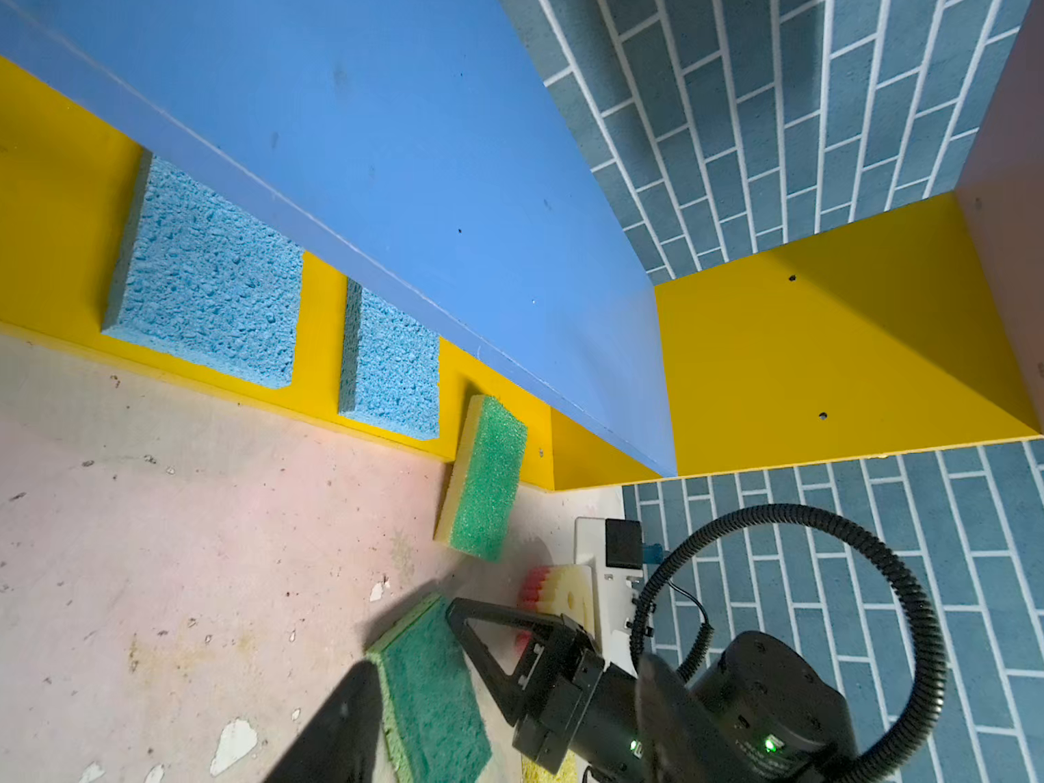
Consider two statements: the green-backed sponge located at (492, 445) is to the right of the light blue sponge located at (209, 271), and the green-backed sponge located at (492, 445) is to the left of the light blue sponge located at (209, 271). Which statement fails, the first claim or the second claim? the second claim
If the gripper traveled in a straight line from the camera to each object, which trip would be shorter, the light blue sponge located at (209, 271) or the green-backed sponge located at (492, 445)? the light blue sponge
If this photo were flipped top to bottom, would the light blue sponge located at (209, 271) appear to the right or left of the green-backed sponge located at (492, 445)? left
